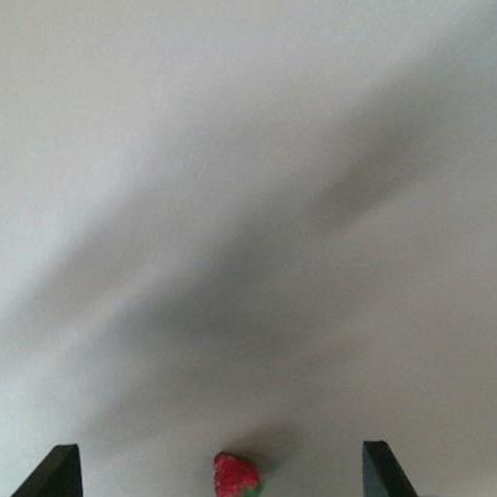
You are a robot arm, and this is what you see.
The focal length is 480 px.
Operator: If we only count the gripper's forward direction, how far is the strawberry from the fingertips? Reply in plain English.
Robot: Measured along the approach axis, the fingertips are short of the strawberry by 0.122 metres.
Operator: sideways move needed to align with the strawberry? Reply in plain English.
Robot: The side-to-side move that centers the gripper on the strawberry is 0.003 metres to the right.
